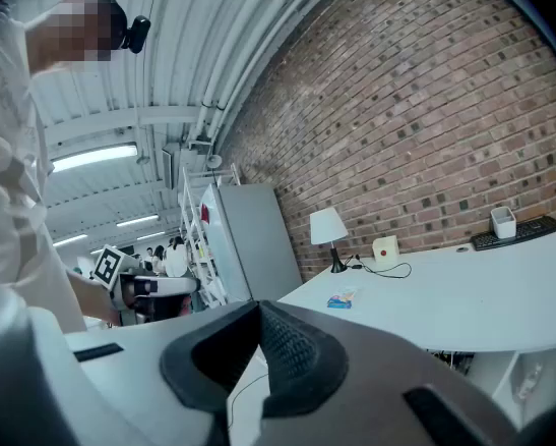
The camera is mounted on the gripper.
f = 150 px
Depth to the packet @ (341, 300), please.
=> The distance between the camera and the packet @ (341, 300) comes out to 0.51 m.
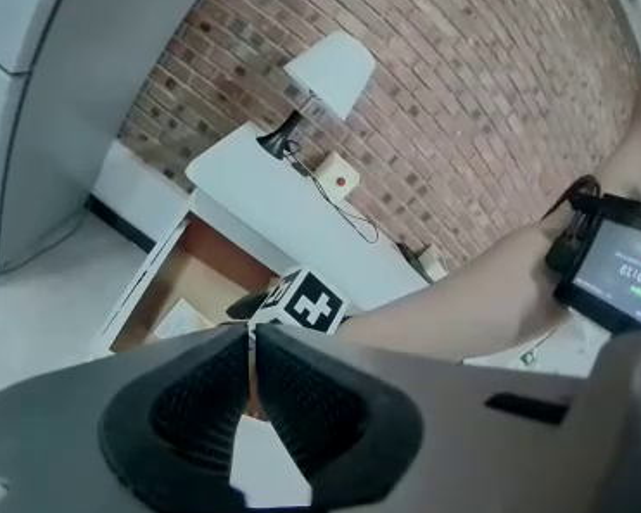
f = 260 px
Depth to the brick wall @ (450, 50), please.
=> The distance between the camera and the brick wall @ (450, 50) comes out to 0.74 m.
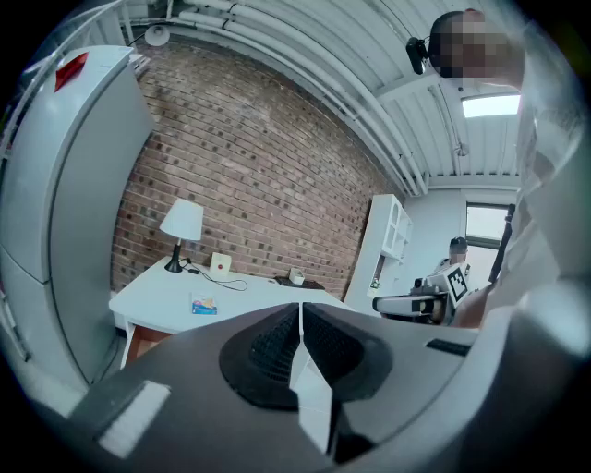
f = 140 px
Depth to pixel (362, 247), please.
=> The distance between the camera and pixel (362, 247) comes out to 1.56 m.
